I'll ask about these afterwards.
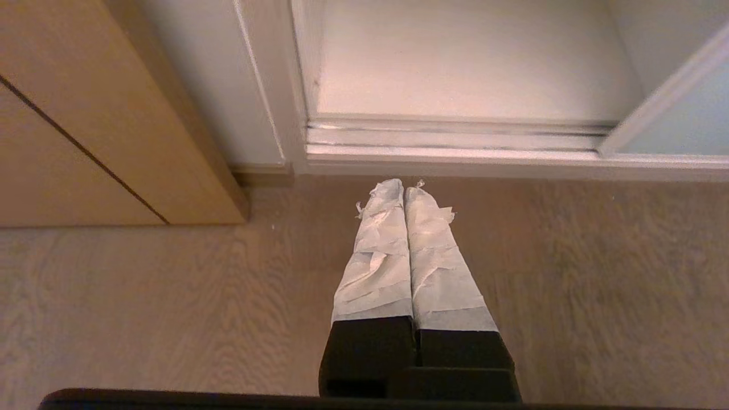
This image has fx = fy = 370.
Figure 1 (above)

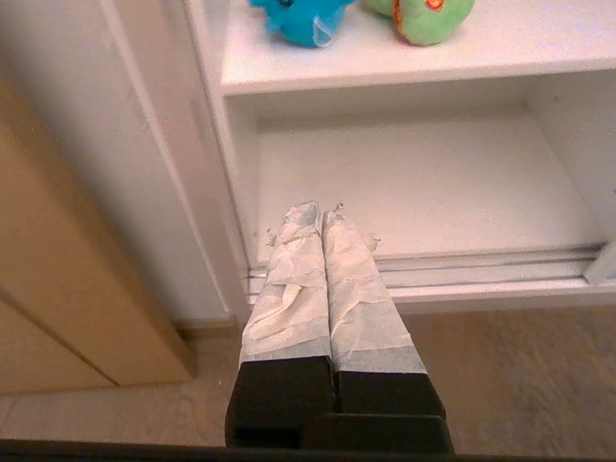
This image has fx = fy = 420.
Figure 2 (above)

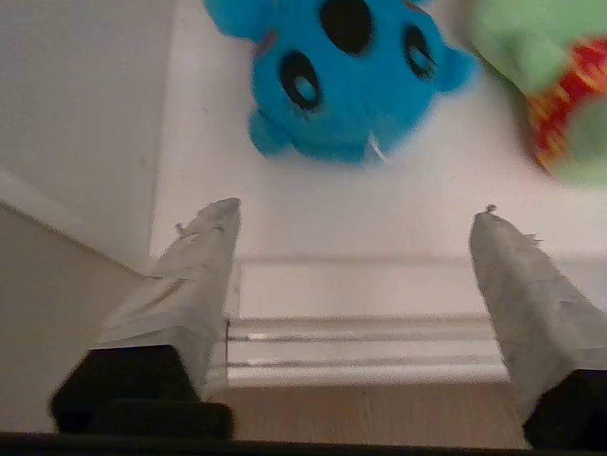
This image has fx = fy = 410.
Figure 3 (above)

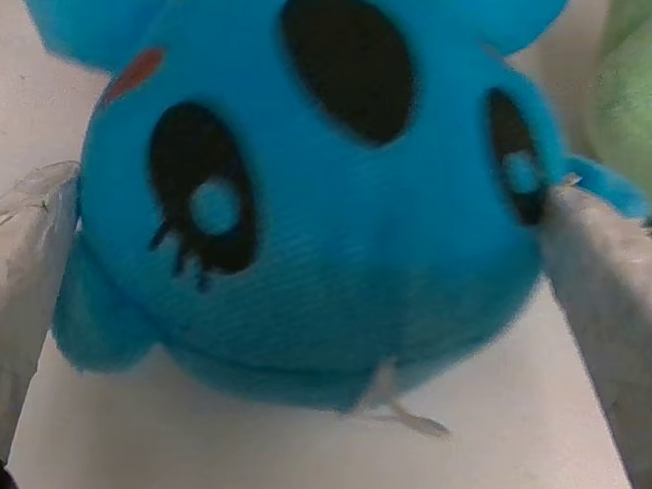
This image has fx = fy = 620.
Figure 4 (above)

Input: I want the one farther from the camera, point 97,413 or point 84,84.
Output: Point 84,84.
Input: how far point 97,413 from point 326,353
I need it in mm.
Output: 69 millimetres.
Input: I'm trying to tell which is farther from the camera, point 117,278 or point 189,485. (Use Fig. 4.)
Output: Point 189,485.
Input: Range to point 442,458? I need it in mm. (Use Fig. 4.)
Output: 170 millimetres.
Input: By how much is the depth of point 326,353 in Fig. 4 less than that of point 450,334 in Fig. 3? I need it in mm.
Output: 547 millimetres.
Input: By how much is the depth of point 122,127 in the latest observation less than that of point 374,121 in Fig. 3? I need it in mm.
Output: 103 millimetres.
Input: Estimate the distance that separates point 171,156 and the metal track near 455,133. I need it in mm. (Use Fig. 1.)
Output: 543 millimetres.
